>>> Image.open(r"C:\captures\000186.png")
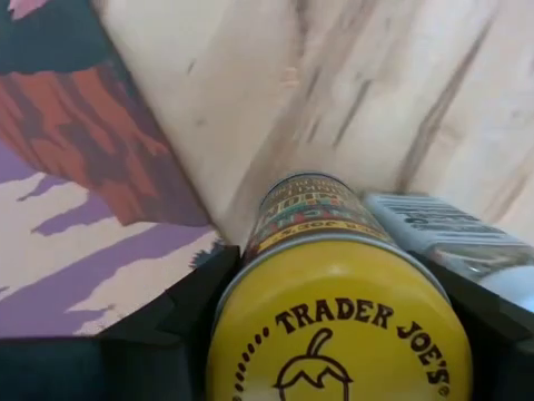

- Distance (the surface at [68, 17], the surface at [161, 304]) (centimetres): 14
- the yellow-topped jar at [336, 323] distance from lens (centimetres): 6
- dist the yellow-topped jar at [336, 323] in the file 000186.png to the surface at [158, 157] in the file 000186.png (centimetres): 13
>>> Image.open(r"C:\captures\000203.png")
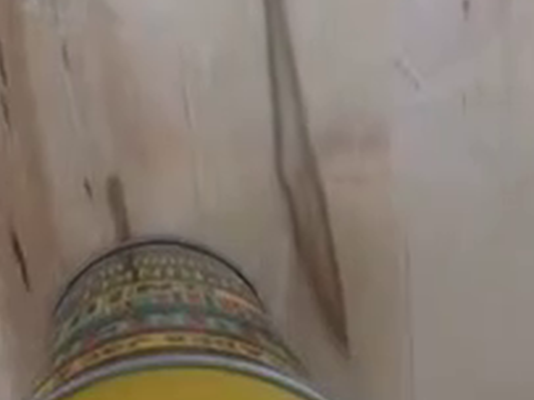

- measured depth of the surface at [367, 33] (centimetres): 19
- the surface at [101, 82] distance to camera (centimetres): 18
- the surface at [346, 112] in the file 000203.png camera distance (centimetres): 19
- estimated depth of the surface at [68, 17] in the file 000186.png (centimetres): 16
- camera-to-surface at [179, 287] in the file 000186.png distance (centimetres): 8
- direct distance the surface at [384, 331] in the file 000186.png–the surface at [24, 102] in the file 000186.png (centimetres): 17
